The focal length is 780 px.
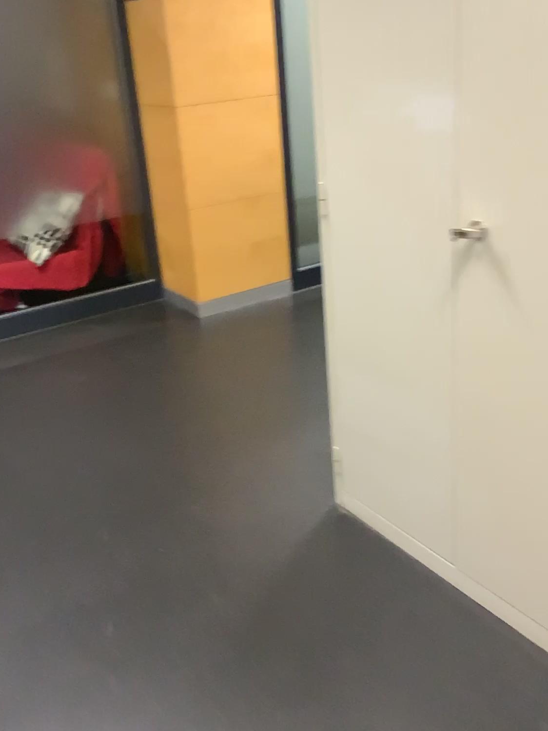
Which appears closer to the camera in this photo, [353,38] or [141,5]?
[353,38]

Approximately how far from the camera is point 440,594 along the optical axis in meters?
2.02

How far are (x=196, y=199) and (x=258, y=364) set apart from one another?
3.24ft

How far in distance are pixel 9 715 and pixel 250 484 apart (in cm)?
104

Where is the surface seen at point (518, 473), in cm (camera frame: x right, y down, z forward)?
(54, 24, 175)

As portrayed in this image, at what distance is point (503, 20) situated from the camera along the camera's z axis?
1.42m

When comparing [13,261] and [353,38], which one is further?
[13,261]

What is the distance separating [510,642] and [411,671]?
25 cm

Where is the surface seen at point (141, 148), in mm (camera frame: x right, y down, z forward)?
(-714, -1169, 4146)

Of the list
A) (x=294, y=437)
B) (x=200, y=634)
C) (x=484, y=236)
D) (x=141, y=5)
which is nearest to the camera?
(x=484, y=236)

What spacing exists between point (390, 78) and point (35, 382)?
2302 mm

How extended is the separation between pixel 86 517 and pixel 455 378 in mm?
1274

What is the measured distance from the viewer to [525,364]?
163 centimetres

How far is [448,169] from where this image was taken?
1655 millimetres

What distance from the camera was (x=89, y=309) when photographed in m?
4.22

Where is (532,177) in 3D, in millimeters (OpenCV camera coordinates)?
(493, -358, 1476)

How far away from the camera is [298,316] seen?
405cm

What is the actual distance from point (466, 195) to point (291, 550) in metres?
1.13

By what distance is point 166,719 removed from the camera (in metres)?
1.74

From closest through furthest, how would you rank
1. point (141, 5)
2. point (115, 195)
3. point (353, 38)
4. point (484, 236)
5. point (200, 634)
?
point (484, 236)
point (353, 38)
point (200, 634)
point (141, 5)
point (115, 195)

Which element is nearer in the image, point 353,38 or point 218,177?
point 353,38

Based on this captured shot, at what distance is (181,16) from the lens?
3.58m

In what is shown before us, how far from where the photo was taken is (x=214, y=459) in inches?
108
